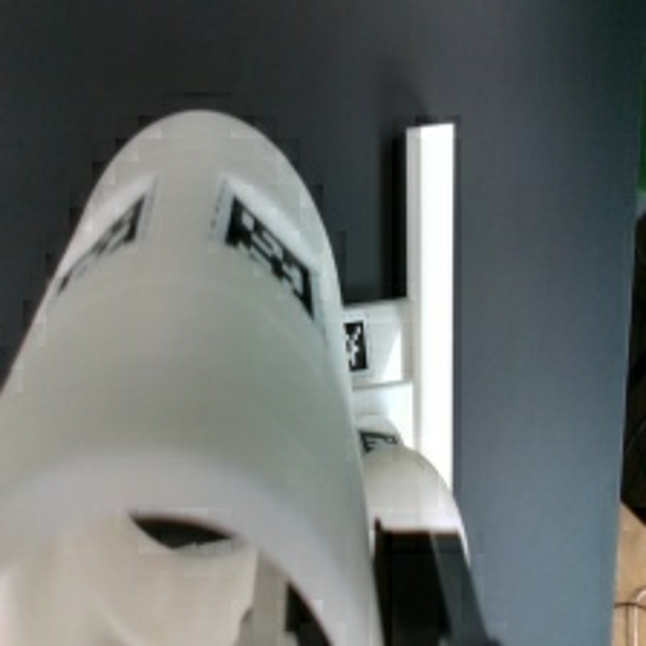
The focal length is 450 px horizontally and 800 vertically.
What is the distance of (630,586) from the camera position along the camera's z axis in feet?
3.813

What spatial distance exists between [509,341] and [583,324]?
0.058m

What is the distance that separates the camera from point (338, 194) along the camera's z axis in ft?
0.987

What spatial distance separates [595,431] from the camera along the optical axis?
0.345m

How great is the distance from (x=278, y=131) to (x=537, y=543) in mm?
259

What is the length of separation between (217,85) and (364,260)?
0.114 meters

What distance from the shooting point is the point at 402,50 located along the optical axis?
0.973ft

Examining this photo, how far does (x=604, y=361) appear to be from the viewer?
340mm

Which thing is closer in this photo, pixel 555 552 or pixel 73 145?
pixel 73 145

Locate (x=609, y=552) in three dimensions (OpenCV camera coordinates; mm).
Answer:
(222, 104, 359)

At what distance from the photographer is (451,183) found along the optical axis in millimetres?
279

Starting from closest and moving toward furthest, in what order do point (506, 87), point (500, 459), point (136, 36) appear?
point (136, 36), point (506, 87), point (500, 459)

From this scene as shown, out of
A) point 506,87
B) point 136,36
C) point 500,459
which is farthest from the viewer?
point 500,459

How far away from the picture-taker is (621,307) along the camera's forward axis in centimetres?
33.7

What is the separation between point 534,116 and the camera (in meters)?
0.313

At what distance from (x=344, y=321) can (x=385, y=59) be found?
3.91 inches

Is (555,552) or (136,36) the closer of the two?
(136,36)

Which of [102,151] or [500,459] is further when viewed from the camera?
[500,459]

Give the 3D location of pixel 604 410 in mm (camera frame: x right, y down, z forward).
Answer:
(208, 39, 344)

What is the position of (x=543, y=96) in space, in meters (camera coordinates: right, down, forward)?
(0.147, -0.085, 0.312)

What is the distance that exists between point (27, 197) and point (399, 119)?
23.3cm

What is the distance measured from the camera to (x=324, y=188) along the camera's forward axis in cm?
29.9

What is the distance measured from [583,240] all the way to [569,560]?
0.460 feet
